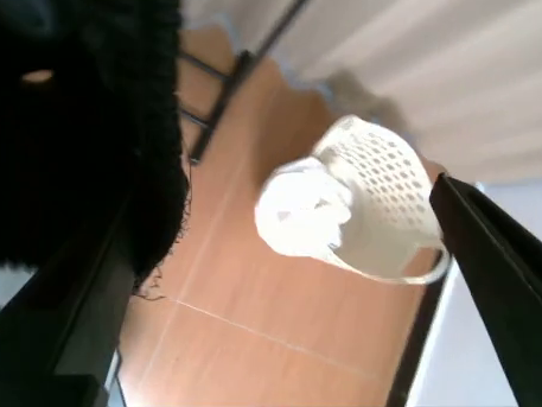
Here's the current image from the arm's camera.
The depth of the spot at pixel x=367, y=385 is 1328 millimeters.
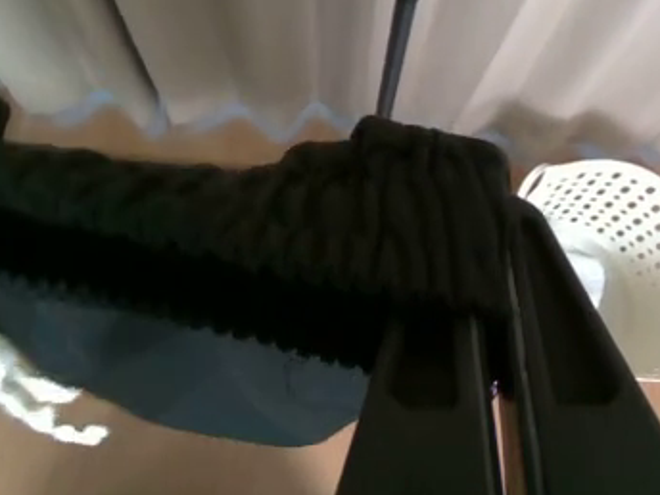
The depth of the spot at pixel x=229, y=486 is 1196 millimeters.
